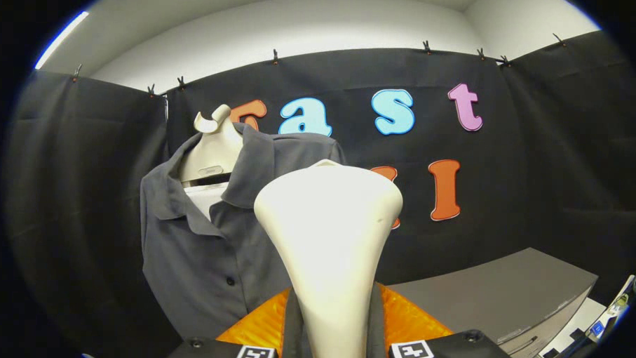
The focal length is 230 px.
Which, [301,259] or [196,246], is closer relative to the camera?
[301,259]

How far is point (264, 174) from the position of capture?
1.125 ft

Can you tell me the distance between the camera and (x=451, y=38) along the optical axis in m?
1.055

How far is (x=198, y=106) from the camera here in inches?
43.35

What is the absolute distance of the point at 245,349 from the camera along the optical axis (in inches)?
2.28

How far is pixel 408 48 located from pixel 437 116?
0.500 m

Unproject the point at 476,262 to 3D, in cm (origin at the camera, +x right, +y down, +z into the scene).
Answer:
(90.6, 53.5, 100.5)

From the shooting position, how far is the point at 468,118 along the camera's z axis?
994 millimetres

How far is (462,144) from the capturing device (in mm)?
1005

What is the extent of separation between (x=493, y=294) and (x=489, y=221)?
2.779ft

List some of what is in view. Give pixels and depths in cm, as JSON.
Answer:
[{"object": "shirt", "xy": [208, 262], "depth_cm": 33.7}, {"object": "steamer", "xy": [331, 241], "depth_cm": 11.9}]

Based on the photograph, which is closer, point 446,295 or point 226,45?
point 446,295

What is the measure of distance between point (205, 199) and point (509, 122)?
1506mm

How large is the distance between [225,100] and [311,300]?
1224 millimetres

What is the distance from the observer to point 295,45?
112.2 centimetres

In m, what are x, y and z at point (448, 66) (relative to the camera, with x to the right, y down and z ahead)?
(0.715, -0.751, 0.995)

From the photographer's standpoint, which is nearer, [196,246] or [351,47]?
[196,246]

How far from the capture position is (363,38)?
1099 mm
